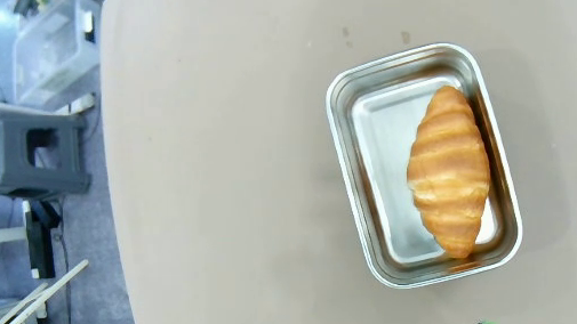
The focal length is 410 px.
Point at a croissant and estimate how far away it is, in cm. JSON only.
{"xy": [448, 173], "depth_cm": 32.2}
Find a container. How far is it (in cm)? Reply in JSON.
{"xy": [56, 50], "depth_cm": 150.0}
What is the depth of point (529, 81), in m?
0.342
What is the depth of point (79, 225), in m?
1.556
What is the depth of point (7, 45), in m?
1.551
